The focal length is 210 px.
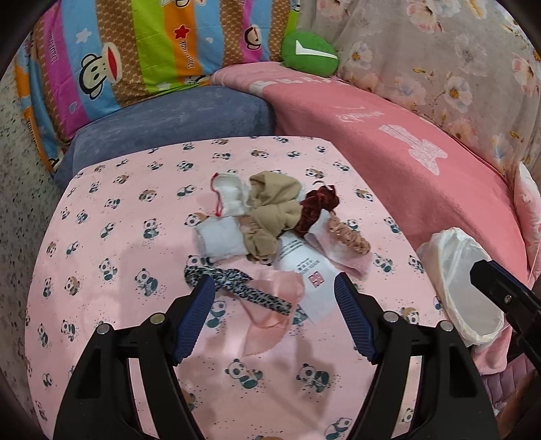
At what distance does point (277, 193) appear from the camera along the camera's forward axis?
228mm

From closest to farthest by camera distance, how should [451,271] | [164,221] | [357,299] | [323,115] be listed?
[357,299]
[164,221]
[451,271]
[323,115]

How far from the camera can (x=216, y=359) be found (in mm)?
169

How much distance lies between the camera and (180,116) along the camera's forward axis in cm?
53.8

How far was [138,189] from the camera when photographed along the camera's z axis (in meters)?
0.307

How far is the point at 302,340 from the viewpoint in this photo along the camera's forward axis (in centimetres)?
19.2

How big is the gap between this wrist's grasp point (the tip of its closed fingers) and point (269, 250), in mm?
96

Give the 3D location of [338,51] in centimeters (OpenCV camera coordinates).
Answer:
(38.0, -102.6, 89.7)

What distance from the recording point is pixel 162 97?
66.7cm

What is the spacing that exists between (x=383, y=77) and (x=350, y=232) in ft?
3.614

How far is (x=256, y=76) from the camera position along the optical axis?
2.387 feet

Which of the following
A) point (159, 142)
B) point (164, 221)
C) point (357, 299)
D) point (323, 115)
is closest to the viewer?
point (357, 299)

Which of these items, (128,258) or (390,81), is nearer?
(128,258)

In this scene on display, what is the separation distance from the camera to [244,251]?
0.242m

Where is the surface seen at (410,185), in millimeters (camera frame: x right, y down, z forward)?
(324, -88, 421)

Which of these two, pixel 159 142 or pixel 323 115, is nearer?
pixel 159 142

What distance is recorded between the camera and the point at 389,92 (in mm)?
842

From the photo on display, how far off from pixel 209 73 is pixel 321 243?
987 millimetres

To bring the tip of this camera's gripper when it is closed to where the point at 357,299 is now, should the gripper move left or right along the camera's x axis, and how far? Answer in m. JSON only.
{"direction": "right", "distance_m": 0.039}

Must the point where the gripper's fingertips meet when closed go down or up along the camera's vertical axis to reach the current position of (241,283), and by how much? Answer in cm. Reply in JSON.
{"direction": "down", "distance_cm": 2.8}

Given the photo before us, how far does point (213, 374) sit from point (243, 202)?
19.8cm

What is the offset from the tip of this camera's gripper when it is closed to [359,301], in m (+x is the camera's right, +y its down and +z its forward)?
(0.039, 0.002, -0.044)

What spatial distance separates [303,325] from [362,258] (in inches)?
4.26

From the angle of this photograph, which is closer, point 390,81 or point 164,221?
point 164,221

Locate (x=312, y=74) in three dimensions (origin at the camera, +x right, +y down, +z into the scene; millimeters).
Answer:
(200, -794, 907)

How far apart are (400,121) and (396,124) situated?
0.294 feet

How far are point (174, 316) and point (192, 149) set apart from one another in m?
0.392
